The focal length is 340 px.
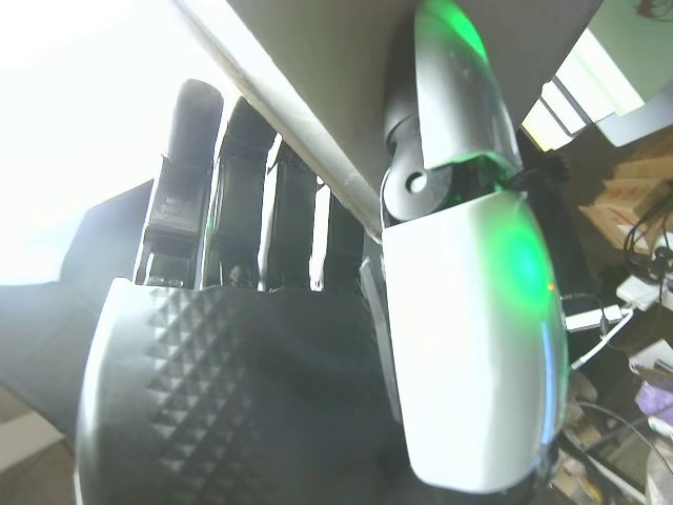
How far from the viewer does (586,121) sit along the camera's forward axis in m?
0.37

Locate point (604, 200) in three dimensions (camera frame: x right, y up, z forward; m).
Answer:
(0.711, 0.192, 0.862)

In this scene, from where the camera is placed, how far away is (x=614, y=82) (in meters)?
0.30

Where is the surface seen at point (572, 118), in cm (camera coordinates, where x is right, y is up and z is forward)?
(27.9, 18.3, 38.3)

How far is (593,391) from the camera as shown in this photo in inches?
46.62

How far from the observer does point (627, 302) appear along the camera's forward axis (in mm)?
738

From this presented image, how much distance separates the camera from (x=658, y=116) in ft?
1.62

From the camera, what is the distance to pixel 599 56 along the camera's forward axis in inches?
11.53

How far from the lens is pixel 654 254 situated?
2.170ft

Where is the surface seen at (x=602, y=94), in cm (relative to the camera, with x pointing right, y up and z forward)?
(26.8, 18.1, 32.2)

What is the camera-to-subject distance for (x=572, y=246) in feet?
2.78

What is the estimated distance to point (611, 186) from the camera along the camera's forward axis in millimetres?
877
